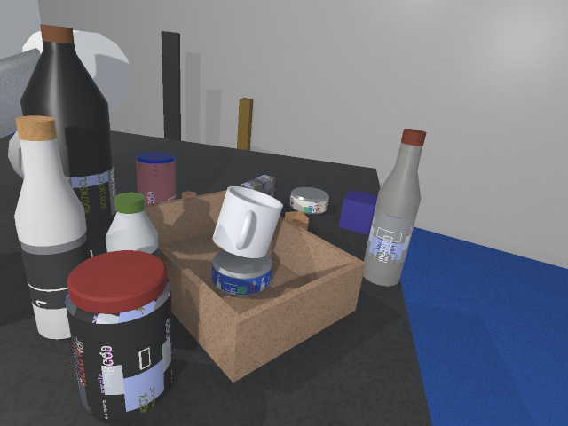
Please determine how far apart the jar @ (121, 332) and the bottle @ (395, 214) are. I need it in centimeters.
37.7 cm

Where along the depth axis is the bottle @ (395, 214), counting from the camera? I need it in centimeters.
51.4 cm

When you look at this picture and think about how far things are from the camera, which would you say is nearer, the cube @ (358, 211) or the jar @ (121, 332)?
the jar

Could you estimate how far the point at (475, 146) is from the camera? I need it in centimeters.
258.0 cm

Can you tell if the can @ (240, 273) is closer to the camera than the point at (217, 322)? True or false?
false

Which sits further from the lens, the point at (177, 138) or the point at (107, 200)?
the point at (177, 138)

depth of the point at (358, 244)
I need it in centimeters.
67.9 cm

